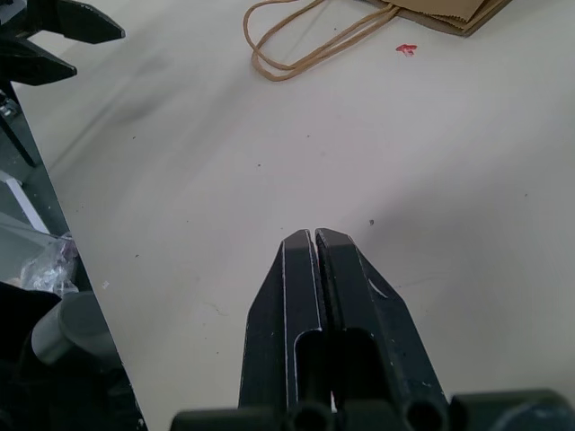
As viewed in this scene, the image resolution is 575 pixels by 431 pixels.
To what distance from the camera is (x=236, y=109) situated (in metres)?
0.249

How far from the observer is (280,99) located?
23.7cm

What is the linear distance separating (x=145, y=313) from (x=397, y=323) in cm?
16.1

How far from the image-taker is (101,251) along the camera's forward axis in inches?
9.00

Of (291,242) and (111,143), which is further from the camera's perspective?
(111,143)

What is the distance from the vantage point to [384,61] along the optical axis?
0.220 metres

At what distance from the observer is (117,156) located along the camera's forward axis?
10.90 inches

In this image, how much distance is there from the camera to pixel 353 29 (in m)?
0.248

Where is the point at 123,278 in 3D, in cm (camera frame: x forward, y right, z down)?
(21.0, -9.5, 3.7)

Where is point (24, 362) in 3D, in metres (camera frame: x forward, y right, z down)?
(0.377, -0.278, 0.158)

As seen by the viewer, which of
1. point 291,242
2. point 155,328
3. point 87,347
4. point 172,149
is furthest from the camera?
point 87,347

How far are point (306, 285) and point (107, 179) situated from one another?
244 mm

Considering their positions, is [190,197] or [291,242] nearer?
[291,242]

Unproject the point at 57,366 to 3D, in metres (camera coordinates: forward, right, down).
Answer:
(0.369, -0.237, 0.159)

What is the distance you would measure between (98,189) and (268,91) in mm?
146

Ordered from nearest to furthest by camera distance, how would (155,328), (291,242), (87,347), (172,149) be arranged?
(291,242) → (155,328) → (172,149) → (87,347)

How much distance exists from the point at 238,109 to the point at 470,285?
18.4cm

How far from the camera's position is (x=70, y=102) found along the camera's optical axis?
14.15 inches

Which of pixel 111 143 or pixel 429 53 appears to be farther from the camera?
pixel 111 143

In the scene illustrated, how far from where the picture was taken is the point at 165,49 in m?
0.342

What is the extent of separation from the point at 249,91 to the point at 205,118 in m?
0.038

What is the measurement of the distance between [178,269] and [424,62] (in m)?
0.187

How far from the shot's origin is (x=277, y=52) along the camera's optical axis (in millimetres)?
267
